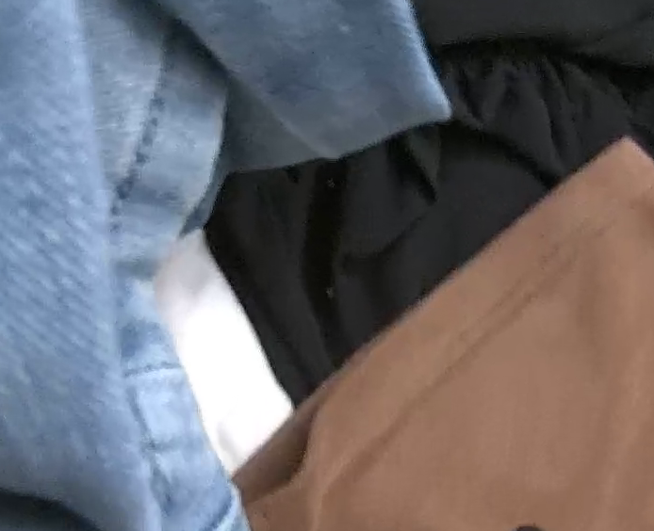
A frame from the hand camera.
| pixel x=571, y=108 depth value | 21.6 centimeters |
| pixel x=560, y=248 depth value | 19.8 centimeters |
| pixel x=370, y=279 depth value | 18.4 centimeters |
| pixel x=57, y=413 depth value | 6.3 centimeters |
